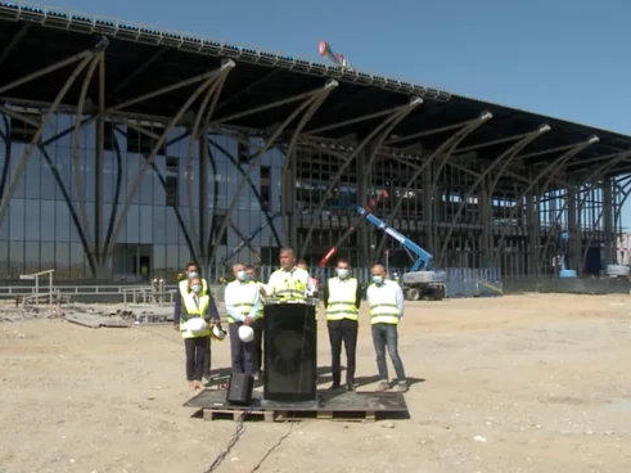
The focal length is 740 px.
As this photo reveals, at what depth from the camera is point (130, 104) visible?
129ft

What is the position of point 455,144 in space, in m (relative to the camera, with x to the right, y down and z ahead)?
(9.79, -6.43, 52.10)

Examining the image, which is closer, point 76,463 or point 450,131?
point 76,463

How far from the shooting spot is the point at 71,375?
457 inches

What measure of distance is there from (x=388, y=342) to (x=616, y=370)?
4.58m

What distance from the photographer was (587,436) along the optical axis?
750 cm

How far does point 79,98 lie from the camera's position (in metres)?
39.0

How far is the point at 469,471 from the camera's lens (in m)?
6.20

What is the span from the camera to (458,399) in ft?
31.6

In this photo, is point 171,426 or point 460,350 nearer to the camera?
point 171,426

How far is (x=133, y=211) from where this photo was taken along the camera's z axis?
137ft

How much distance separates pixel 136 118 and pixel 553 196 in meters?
41.0

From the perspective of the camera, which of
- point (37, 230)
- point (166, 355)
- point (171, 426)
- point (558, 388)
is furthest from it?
point (37, 230)

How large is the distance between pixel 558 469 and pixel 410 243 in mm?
37873

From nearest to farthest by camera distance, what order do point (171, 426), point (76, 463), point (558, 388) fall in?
point (76, 463)
point (171, 426)
point (558, 388)

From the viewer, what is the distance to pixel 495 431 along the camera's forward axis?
7.70 m

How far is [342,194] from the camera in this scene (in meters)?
51.5

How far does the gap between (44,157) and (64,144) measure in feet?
4.26

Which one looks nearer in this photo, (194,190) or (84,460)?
(84,460)

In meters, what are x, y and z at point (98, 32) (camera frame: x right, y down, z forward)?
(-9.66, -9.06, 32.55)

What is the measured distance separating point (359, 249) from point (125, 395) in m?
41.8

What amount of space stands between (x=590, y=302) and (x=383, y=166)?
60.1ft

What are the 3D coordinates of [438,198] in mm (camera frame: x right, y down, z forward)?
(9544, -2938, 57660)
